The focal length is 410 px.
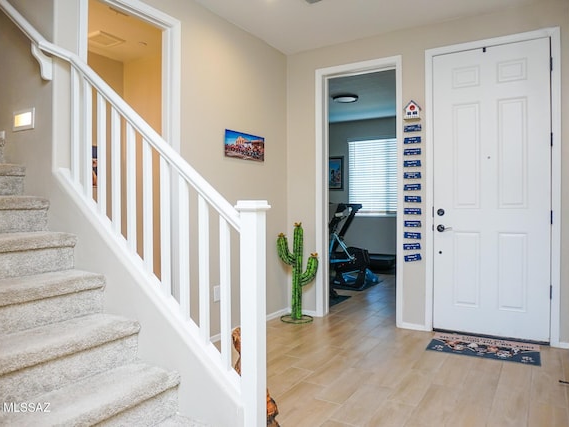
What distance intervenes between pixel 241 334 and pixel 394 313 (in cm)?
304

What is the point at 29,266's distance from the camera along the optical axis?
1986mm

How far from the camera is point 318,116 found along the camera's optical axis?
4.27 m

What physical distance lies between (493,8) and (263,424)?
357cm

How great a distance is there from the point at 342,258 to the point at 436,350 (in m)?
2.93

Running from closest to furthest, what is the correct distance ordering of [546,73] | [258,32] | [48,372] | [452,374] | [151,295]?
[48,372], [151,295], [452,374], [546,73], [258,32]

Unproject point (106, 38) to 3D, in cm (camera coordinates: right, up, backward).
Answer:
(-172, 170, -399)

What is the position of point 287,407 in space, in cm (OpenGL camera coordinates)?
(2, -107, -229)

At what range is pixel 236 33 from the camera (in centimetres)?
373

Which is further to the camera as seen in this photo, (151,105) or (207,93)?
(151,105)

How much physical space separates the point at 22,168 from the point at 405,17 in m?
3.17

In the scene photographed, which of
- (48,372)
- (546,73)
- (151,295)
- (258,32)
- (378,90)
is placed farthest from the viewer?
(378,90)

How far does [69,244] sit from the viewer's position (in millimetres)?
2140

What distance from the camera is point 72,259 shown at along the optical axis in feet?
7.09

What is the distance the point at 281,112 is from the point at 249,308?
308 centimetres

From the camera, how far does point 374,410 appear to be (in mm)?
2250

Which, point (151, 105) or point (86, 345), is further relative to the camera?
point (151, 105)

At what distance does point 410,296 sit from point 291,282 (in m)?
1.22

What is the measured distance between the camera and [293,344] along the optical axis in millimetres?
3373

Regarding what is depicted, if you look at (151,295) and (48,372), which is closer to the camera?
(48,372)

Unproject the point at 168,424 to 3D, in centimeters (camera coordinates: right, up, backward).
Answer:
(-47, -86, -168)

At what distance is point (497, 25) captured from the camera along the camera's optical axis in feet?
11.3

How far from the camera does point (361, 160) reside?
25.5 ft
